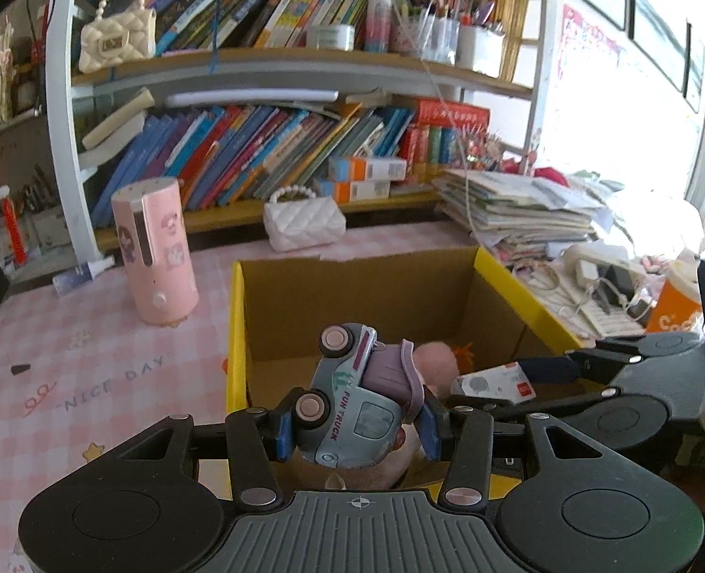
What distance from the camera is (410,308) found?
0.348 meters

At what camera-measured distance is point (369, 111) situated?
644 mm

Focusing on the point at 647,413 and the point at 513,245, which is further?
the point at 513,245

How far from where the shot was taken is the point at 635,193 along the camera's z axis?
4.217 ft

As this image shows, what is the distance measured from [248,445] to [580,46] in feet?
5.290

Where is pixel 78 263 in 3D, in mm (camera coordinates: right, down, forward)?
(-468, -49, 464)

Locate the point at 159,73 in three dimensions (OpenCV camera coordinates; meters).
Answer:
(-0.337, -0.378, 0.460)

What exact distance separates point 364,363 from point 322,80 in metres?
0.708

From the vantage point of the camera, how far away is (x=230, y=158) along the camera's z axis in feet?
1.916

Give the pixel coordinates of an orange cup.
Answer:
(674,305)

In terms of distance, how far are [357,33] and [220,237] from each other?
1.528 ft

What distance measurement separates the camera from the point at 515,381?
20.9 cm

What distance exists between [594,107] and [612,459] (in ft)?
5.517

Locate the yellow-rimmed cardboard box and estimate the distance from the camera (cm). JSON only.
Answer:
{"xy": [236, 324], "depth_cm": 22.4}

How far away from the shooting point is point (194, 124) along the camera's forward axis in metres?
0.522

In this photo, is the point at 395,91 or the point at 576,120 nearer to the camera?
the point at 395,91

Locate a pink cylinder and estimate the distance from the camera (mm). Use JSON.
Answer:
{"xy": [154, 254], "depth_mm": 339}

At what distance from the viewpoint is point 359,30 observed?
536mm

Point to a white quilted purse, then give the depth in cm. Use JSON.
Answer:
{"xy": [304, 223], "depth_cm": 54.5}

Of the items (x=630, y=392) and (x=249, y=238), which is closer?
(x=630, y=392)

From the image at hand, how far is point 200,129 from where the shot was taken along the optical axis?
20.96 inches
